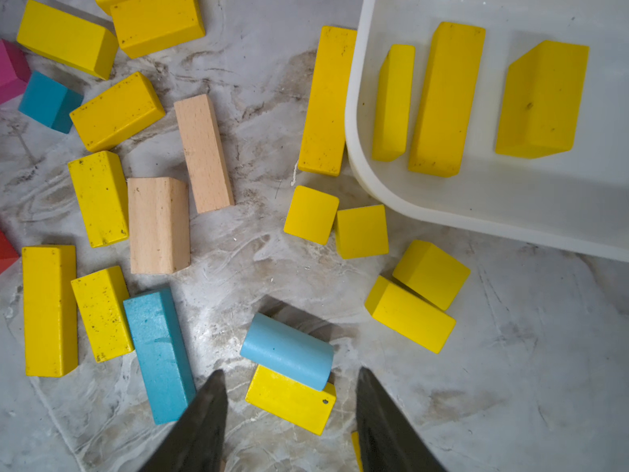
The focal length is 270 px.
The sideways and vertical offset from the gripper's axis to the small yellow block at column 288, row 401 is 0 centimeters to the left and 10 centimeters down.
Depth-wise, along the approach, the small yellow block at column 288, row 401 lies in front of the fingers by 6 centimeters.
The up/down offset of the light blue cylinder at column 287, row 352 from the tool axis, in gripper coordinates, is 6 centimeters down.
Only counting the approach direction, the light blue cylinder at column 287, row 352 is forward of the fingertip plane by 6 centimeters.
